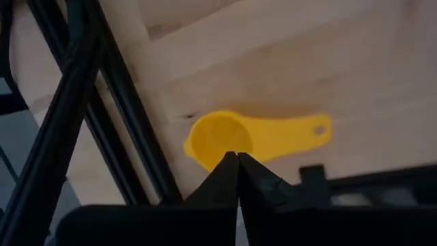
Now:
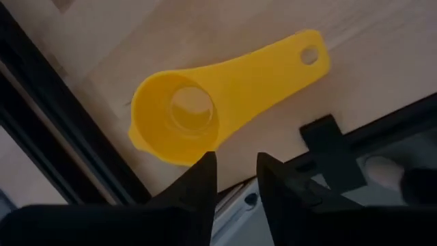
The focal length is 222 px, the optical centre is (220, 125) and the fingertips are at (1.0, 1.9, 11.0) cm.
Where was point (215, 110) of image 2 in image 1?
[251, 146]
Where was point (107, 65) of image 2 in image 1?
[174, 86]
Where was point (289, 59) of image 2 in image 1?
[306, 130]
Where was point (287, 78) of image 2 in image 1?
[302, 140]
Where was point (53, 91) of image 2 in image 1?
[126, 92]
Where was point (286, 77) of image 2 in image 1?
[301, 139]
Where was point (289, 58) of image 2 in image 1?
[306, 129]
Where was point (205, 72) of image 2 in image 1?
[253, 122]
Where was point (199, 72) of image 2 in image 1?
[249, 121]
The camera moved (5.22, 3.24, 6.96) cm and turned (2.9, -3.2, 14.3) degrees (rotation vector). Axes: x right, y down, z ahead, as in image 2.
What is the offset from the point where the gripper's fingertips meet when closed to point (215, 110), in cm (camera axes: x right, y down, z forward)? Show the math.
Same point in image 1: (251, 146)
Lens distortion: small
Corrected for the turn = (251, 146) rotated by (-2.9, 3.2, -14.3) degrees = (270, 148)
Disparity in x = 270 - 215 = 55 px
Pixels from centre = 270 - 220 = 50 px
Depth = (focal length × move right - pixels from centre × move ahead) / disparity = (222 × 5.22 - 50 × 6.96) / 55 = (1158.84 - 348) / 55 = 810.84 / 55 = 14.7 cm
Right of the camera = (x - centre x) × depth / focal length = (215 - 220) × 14.7 / 222 = -0.3 cm
Down from the camera = (y - centre y) × depth / focal length = (110 - 125) × 14.7 / 222 = -1.0 cm
From the fingertips = (right, down, depth) - fingertips = (-0.3, -1.0, 14.7) - (1.0, 1.9, 11.0) = (-1.3, -2.9, 3.7) cm
Between the fingers? no
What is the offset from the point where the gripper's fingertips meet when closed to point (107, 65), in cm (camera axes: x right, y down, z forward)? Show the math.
Same point in image 1: (174, 86)
Lens distortion: small
Corrected for the turn = (174, 86) rotated by (-2.9, 3.2, -14.3) degrees = (180, 109)
Disparity in x = 180 - 107 = 73 px
Pixels from centre = 180 - 220 = -40 px
Depth = (focal length × move right - pixels from centre × move ahead) / disparity = (222 × 5.22 - (-40) × 6.96) / 73 = (1158.84 - (-278.4)) / 73 = 1437.24 / 73 = 19.7 cm
Right of the camera = (x - centre x) × depth / focal length = (107 - 220) × 19.7 / 222 = -10.0 cm
Down from the camera = (y - centre y) × depth / focal length = (65 - 125) × 19.7 / 222 = -5.3 cm
From the fingertips = (right, down, depth) - fingertips = (-10.0, -5.3, 19.7) - (1.0, 1.9, 11.0) = (-11.0, -7.2, 8.7) cm
Between the fingers? no
